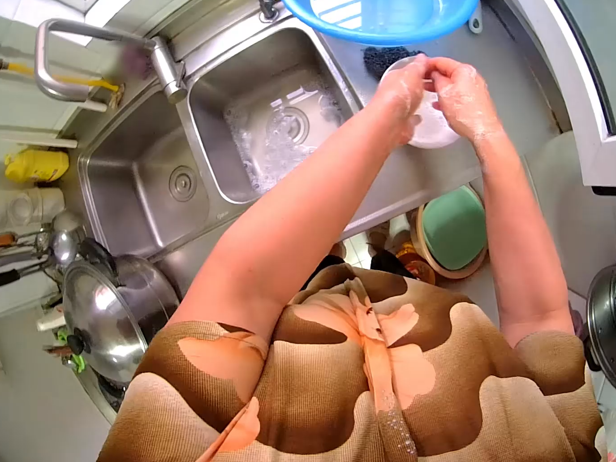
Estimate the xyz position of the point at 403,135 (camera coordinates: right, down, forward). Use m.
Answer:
(0.099, -0.099, 0.263)

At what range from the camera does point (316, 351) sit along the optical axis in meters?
0.19

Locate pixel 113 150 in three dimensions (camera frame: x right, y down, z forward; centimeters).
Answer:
(-79.7, -31.3, 88.7)

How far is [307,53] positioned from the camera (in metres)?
0.57

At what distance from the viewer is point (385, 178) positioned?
19.94 inches

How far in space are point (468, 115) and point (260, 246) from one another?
233 millimetres

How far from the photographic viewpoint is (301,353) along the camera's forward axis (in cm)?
18.7

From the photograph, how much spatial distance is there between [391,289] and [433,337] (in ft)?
0.32

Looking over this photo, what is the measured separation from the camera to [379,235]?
1.21m

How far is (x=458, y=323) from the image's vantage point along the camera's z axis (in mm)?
213

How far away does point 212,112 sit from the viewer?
58.3 cm

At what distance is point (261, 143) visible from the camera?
649mm

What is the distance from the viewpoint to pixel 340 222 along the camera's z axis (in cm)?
23.8

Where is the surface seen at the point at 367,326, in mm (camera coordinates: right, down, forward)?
(53, 87, 235)

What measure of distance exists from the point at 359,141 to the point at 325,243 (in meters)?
0.09
